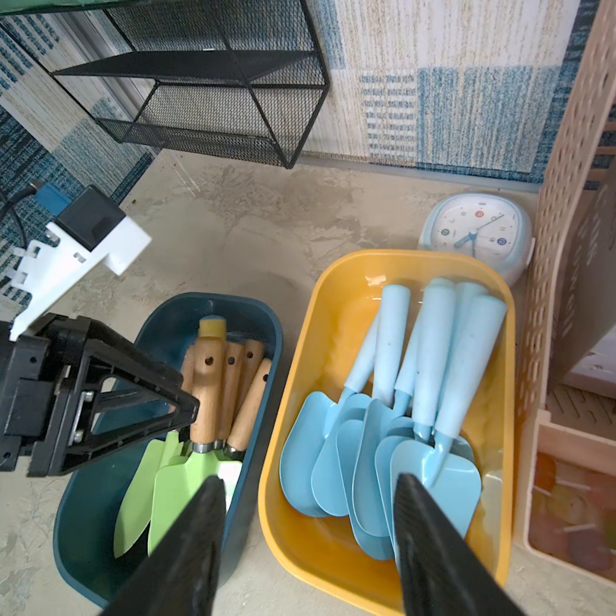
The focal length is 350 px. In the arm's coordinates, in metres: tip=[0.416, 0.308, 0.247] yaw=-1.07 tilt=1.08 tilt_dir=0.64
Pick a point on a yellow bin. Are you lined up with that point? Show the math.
Yellow bin: at (312, 544)
Where the gripper would land, going straight down: (378, 537)
Gap right in the image ≈ -0.049 m
Gap up in the image ≈ -0.004 m
Image right, in the arm's axes = (cos(yaw), sin(yaw)) = (cos(-1.07), sin(-1.07)) = (0.480, -0.877)
Image up, in the arm's axes = (-sin(yaw), cos(yaw)) = (0.877, 0.480)
Move = gap right × image right + gap up × image up = -0.049 × (0.480, -0.877) + (-0.004) × (0.877, 0.480) = (-0.027, 0.041) m
Target = tip + move = (0.416, 0.308) + (-0.027, 0.041) = (0.389, 0.349) m
Distance to move = √((-0.027)² + 0.041²) = 0.049 m
Lined up (within 0.02 m)? 0.049 ≥ 0.02, so no
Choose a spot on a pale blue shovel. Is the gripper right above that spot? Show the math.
Pale blue shovel: at (319, 414)
Where the gripper would land, going straight down: (378, 537)
Gap right in the image ≈ -0.042 m
Gap up in the image ≈ 0.086 m
Image right, in the arm's axes = (cos(yaw), sin(yaw)) = (cos(-1.07), sin(-1.07)) = (0.480, -0.877)
Image up, in the arm's axes = (-sin(yaw), cos(yaw)) = (0.877, 0.480)
Move = gap right × image right + gap up × image up = -0.042 × (0.480, -0.877) + 0.086 × (0.877, 0.480) = (0.055, 0.078) m
Target = tip + move = (0.416, 0.308) + (0.055, 0.078) = (0.471, 0.386) m
Distance to move = √(0.055² + 0.078²) = 0.095 m
Lined up (within 0.02 m)? 0.095 ≥ 0.02, so no
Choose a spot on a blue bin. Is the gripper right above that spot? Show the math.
Blue bin: at (90, 568)
Where the gripper would land, going straight down: (378, 537)
Gap right in the image ≈ -0.240 m
Gap up in the image ≈ -0.019 m
Image right, in the arm's axes = (cos(yaw), sin(yaw)) = (cos(-1.07), sin(-1.07)) = (0.480, -0.877)
Image up, in the arm's axes = (-sin(yaw), cos(yaw)) = (0.877, 0.480)
Move = gap right × image right + gap up × image up = -0.240 × (0.480, -0.877) + (-0.019) × (0.877, 0.480) = (-0.132, 0.201) m
Target = tip + move = (0.416, 0.308) + (-0.132, 0.201) = (0.284, 0.509) m
Distance to move = √((-0.132)² + 0.201²) = 0.240 m
Lined up (within 0.02 m)? 0.240 ≥ 0.02, so no
